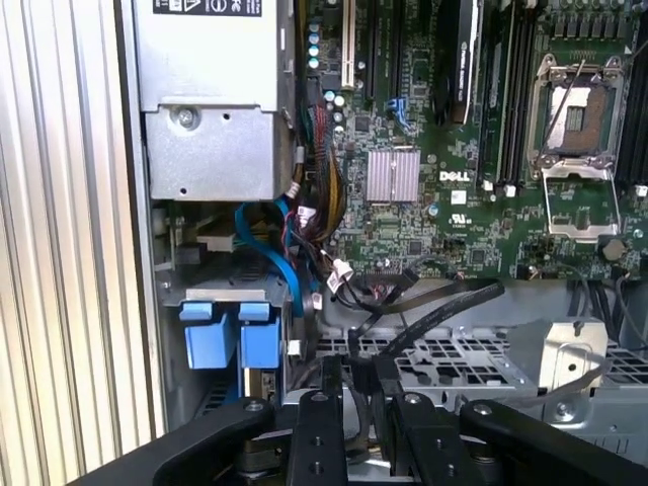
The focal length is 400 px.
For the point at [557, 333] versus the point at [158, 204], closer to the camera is the point at [158, 204].
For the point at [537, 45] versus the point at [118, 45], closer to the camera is the point at [118, 45].
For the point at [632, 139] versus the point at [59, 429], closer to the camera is the point at [632, 139].
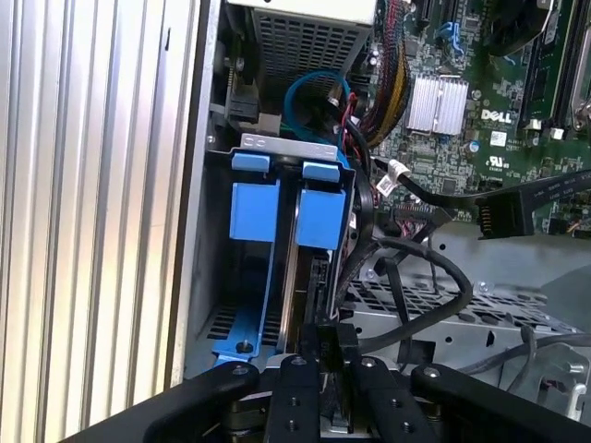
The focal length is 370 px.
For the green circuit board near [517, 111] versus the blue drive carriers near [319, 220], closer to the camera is the blue drive carriers.
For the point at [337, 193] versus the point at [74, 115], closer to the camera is the point at [337, 193].
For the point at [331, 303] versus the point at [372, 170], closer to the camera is the point at [331, 303].
